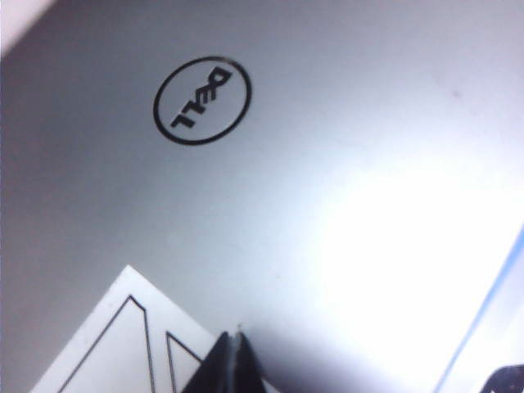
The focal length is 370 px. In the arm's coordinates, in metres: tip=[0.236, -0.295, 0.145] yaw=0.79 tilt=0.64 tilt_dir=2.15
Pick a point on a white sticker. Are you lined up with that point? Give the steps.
White sticker: pixel (115, 343)
Spot straight below the gripper: (228, 327)
Gap right in the image: about -0.035 m
Gap up in the image: about -0.008 m
Image right, in the arm's axes = (cos(yaw), sin(yaw)) = (cos(0.79), sin(0.79)) = (0.704, 0.710)
Image up, in the arm's axes = (-sin(yaw), cos(yaw)) = (-0.710, 0.704)
Move = gap right * image right + gap up * image up = -0.035 * (0.704, 0.710) + (-0.008) * (-0.710, 0.704) = (-0.019, -0.030) m
Goal = tip + move = (0.236, -0.295) + (-0.019, -0.030) = (0.217, -0.325) m
Distance to move = sqrt((-0.019)^2 + (-0.030)^2) = 0.036 m
Lined up (within 0.02 m)? 0.036 >= 0.02, so no
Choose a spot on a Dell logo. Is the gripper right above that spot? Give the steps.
Dell logo: pixel (202, 100)
Spot straight below the gripper: (228, 327)
Gap right in the image: about -0.012 m
Gap up in the image: about 0.083 m
Image right, in the arm's axes = (cos(yaw), sin(yaw)) = (cos(0.79), sin(0.79)) = (0.704, 0.710)
Image up, in the arm's axes = (-sin(yaw), cos(yaw)) = (-0.710, 0.704)
Move = gap right * image right + gap up * image up = -0.012 * (0.704, 0.710) + 0.083 * (-0.710, 0.704) = (-0.067, 0.050) m
Goal = tip + move = (0.236, -0.295) + (-0.067, 0.050) = (0.169, -0.245) m
Distance to move = sqrt((-0.067)^2 + 0.050^2) = 0.084 m
Lined up (within 0.02 m)? 0.084 >= 0.02, so no
